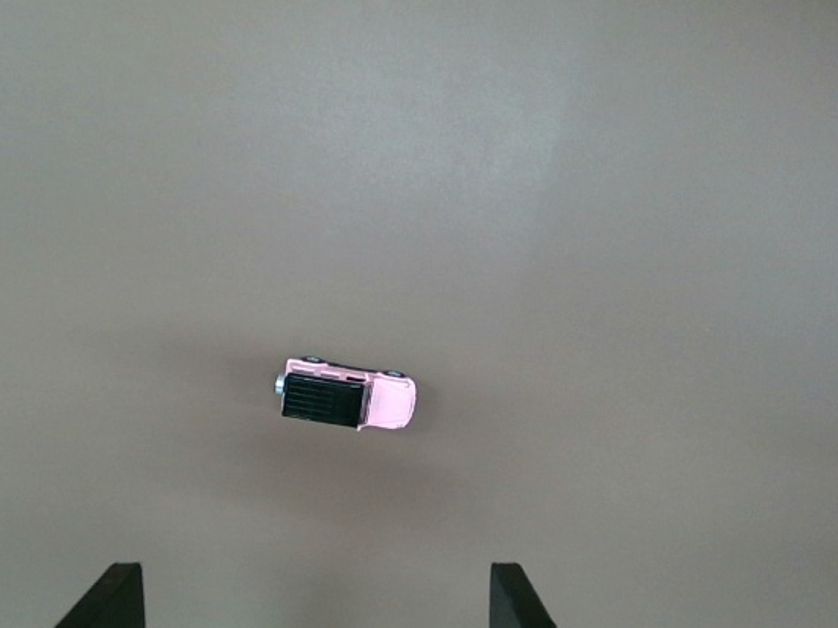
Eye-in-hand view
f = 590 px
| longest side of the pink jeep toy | 0.130 m |
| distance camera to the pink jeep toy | 0.534 m |
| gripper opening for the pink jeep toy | 0.056 m |
